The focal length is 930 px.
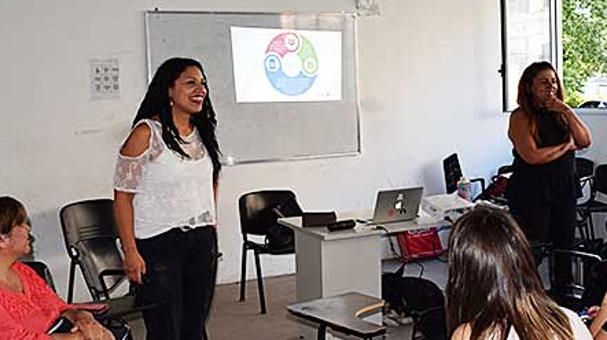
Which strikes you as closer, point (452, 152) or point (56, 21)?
point (56, 21)

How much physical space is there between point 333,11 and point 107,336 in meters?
5.05

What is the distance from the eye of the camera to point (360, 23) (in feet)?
26.3

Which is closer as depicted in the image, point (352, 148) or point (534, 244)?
point (534, 244)

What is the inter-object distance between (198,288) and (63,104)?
10.9ft

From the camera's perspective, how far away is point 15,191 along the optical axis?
6.77 m

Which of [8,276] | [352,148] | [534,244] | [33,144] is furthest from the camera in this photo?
[352,148]

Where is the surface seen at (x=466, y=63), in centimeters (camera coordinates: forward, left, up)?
(855, -150, 98)

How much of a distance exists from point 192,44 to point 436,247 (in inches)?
109

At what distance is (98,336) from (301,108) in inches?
185

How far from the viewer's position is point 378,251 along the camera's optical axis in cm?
538

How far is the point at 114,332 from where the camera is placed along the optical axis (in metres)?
3.45

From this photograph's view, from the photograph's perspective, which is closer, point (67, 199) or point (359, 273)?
point (359, 273)

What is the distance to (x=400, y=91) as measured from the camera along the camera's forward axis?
822 centimetres

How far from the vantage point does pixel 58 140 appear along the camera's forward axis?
688cm

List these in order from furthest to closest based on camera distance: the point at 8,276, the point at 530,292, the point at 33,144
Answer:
1. the point at 33,144
2. the point at 8,276
3. the point at 530,292

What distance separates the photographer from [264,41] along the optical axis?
7.55 metres

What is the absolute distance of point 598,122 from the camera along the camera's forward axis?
8.21 m

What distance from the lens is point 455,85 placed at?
8505mm

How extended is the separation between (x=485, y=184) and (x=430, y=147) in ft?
2.21

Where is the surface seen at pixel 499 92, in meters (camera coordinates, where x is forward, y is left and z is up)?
(8.72, -1.84, 0.73)

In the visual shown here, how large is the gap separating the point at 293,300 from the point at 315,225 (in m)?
1.52

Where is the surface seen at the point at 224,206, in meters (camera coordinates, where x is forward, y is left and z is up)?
(7.49, 0.63, -0.29)
